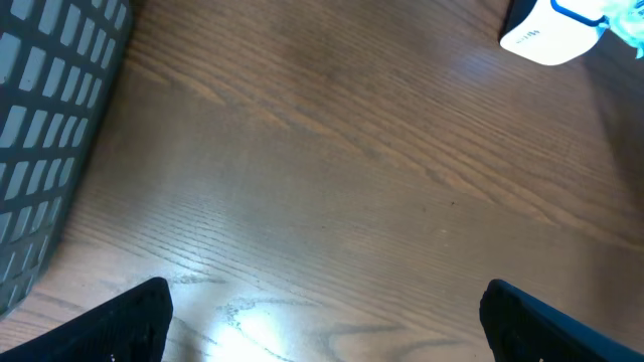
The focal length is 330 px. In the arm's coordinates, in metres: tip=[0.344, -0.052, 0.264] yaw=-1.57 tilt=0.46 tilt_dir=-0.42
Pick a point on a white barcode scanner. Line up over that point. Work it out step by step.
White barcode scanner: pixel (553, 31)
Spot straight below the gripper: (274, 201)
Offset right in the image ~ 0.299 m
Offset up in the image ~ 0.190 m
Image right, in the arm's axes = (cos(yaw), sin(yaw)) = (cos(-1.57), sin(-1.57)) = (0.001, -1.000)
Image up, in the arm's axes = (-sin(yaw), cos(yaw)) = (1.000, 0.001)
Move = offset right * image right + offset up * image up = 0.299 * (0.001, -1.000) + 0.190 * (1.000, 0.001) = (0.190, -0.299) m
Goal = tip + move = (0.344, -0.052) + (0.190, -0.299) = (0.534, -0.351) m
Length of the move = sqrt(0.190**2 + (-0.299)**2) = 0.354 m
Lined up to begin with (within 0.02 m)? 0.354 >= 0.02, so no
